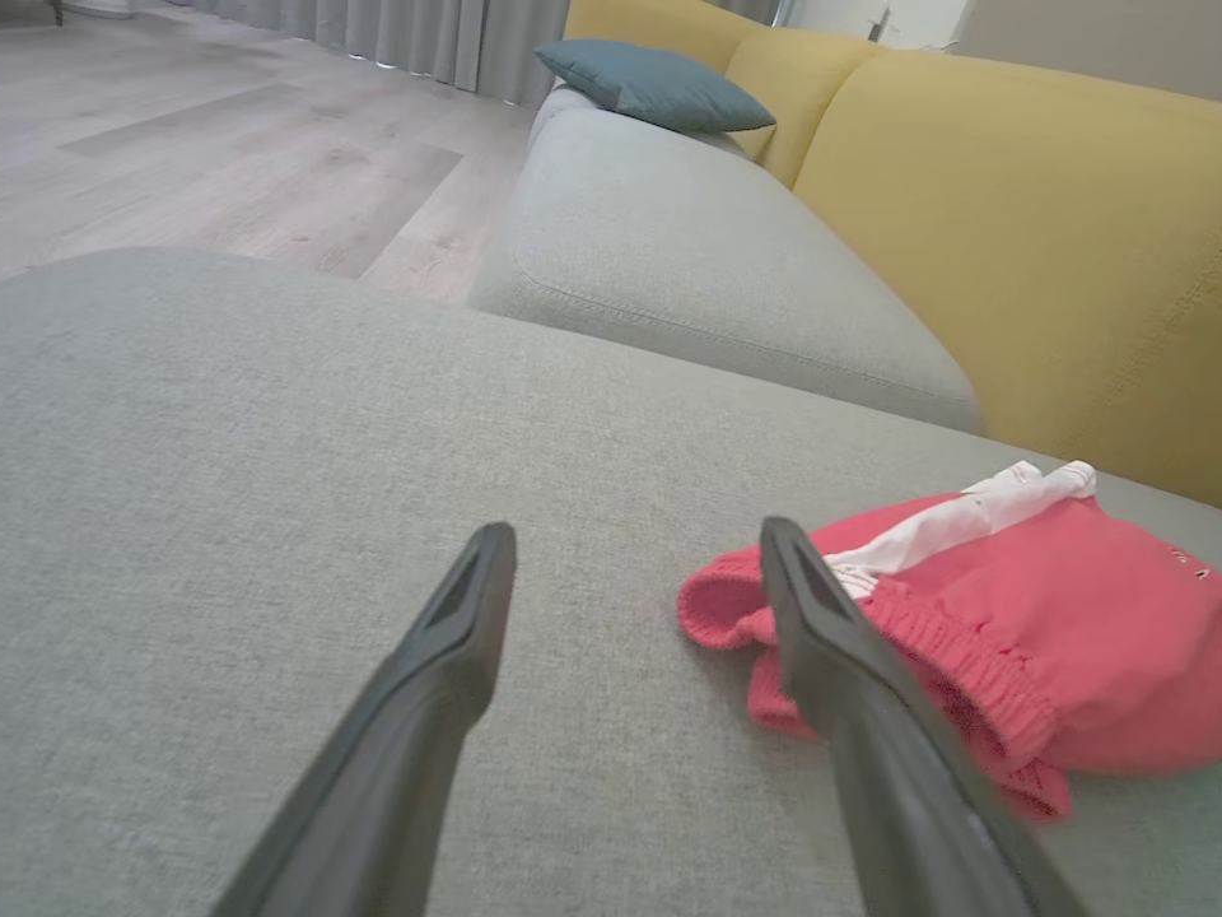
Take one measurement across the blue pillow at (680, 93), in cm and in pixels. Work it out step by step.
Real span ≈ 65.4 cm
Opposite edges: (538, 48), (774, 123)
Span in pixels = sqrt((774 - 538)^2 + (123 - 48)^2) = 248 px
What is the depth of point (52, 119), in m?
1.364
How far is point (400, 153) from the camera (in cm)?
192.1
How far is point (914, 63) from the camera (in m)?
1.143
